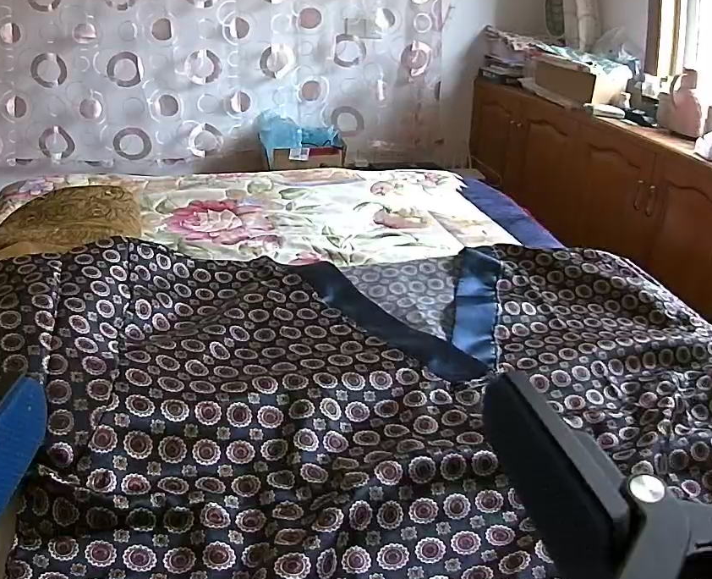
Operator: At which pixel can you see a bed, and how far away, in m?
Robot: (487,206), 1.47 meters
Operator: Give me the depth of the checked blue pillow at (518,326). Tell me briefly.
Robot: There isn't a checked blue pillow in this view.
